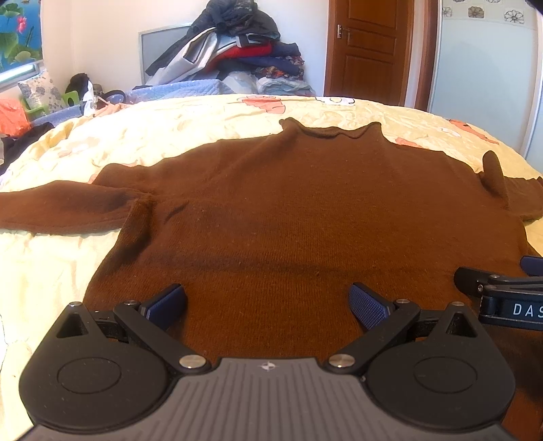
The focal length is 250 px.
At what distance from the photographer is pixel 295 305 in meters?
0.14

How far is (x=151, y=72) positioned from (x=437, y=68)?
84.75 inches

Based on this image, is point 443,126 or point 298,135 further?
point 443,126

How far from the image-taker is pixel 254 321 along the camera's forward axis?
132 millimetres

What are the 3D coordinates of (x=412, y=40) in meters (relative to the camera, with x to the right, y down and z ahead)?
(1.411, -1.821, 1.670)

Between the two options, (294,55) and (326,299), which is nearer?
(326,299)

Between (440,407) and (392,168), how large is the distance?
28.5cm

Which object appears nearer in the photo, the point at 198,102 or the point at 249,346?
the point at 249,346

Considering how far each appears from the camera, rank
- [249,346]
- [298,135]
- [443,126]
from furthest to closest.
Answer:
[443,126]
[298,135]
[249,346]

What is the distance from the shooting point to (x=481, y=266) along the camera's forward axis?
15.3 centimetres

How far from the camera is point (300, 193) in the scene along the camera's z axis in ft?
0.74

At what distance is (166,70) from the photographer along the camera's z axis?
4.808 ft

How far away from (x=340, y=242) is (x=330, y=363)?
0.414ft

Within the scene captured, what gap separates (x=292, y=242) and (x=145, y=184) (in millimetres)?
160

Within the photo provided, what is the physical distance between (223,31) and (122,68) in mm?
1217

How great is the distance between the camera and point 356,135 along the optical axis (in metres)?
0.35

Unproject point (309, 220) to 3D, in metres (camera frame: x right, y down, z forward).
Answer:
(0.032, -0.005, 0.196)

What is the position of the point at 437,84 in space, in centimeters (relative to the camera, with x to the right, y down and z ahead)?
(96.7, -81.7, 104.2)

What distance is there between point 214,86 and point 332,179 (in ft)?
2.52

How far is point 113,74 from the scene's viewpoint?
1.85 meters

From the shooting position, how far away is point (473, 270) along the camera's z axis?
5.17 inches

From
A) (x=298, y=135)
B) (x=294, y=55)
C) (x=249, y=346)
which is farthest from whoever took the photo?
(x=294, y=55)

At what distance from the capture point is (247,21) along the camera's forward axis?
138.9cm
